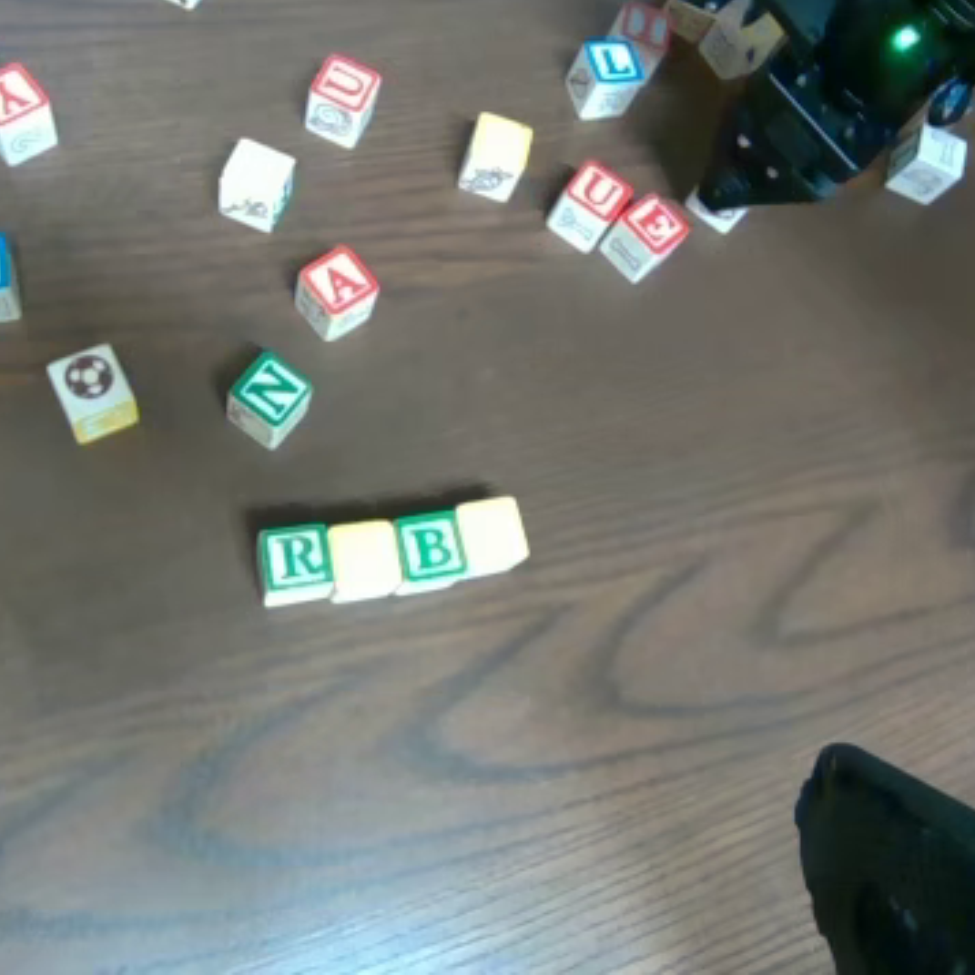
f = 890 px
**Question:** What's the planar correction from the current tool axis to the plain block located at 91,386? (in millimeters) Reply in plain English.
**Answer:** Move 122 millimetres to the left and 64 millimetres down.

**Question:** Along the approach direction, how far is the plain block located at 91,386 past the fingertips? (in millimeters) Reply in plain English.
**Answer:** Approx. 307 millimetres.

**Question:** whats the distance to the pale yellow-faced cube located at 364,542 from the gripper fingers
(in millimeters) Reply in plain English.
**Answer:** I'd put it at 302 millimetres.

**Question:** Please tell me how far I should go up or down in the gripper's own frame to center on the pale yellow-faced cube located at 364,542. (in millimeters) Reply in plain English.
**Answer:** It's 126 millimetres down in the gripper's frame.

